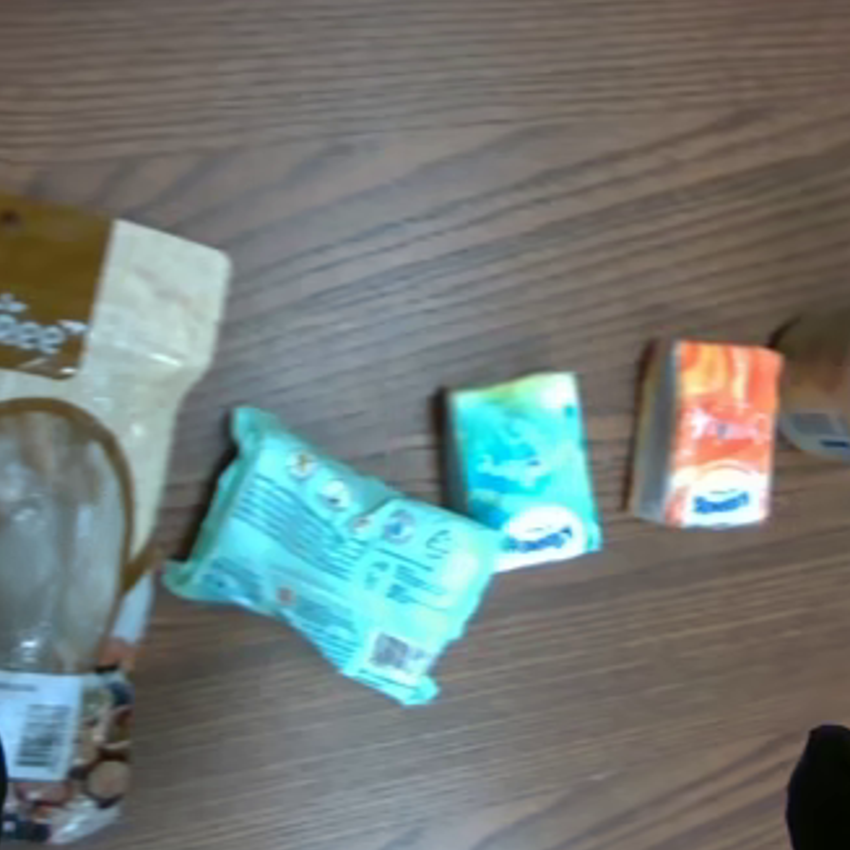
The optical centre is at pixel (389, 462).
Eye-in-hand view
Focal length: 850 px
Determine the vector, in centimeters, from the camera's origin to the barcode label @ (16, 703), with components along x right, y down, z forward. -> -12.7, 8.3, 28.9
